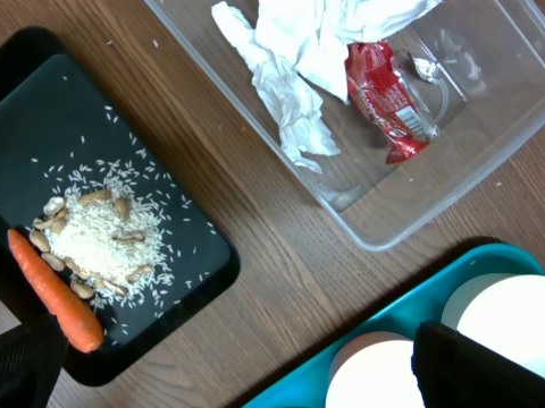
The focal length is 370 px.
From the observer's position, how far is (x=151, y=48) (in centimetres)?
31.9

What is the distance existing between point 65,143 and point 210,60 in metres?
0.151

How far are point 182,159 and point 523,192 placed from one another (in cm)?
31.9

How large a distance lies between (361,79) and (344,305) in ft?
0.674

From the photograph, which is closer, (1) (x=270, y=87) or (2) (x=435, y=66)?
(1) (x=270, y=87)

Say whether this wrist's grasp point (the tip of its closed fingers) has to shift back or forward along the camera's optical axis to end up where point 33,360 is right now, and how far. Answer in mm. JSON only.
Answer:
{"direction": "back", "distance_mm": 17}

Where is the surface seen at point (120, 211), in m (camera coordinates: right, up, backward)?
(-0.136, -0.007, -0.320)

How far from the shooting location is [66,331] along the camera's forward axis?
0.310 metres

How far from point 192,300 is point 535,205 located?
33.4 centimetres

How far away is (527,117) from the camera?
26.1 centimetres

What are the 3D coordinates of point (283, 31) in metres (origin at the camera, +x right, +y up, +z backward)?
(0.008, 0.139, -0.297)

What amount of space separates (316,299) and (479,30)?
0.850 ft

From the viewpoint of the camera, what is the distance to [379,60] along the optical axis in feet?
1.031

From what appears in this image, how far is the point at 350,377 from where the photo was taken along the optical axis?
1.024 feet

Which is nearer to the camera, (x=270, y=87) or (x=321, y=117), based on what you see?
(x=270, y=87)

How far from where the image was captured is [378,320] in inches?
14.06

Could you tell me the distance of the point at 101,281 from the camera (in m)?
0.327

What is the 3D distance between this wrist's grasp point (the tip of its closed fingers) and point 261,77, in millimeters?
255

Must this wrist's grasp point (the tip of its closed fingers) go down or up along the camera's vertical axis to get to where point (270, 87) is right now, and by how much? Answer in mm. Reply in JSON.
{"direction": "up", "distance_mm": 130}

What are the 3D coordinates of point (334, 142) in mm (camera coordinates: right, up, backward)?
(55, 56, -339)

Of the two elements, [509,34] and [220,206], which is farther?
[220,206]

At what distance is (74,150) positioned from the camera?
0.319m

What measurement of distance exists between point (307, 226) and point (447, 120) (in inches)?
6.25

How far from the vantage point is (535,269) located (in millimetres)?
356

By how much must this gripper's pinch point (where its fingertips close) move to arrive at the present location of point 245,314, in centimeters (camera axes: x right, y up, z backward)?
(-1.7, -7.2, -25.9)
